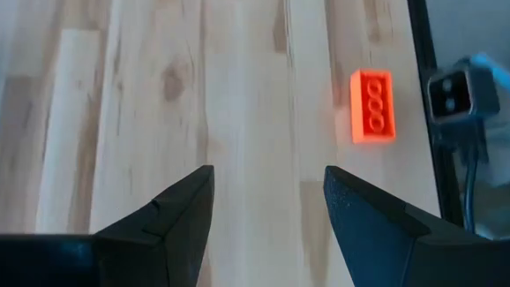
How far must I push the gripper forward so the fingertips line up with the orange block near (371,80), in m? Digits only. 0.170
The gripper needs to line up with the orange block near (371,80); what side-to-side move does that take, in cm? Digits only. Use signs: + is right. 10.4
